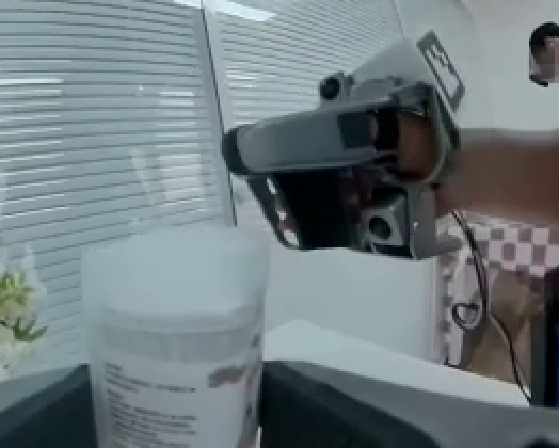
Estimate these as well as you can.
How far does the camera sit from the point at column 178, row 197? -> Estimated at 0.604 m.
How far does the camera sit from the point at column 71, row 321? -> Estimated at 0.451 m.
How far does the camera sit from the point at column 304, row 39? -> Estimated at 0.896 m.
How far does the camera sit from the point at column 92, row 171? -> Estimated at 0.478 m.
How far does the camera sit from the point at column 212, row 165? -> Estimated at 0.661 m.
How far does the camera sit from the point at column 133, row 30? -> Estimated at 0.523 m.
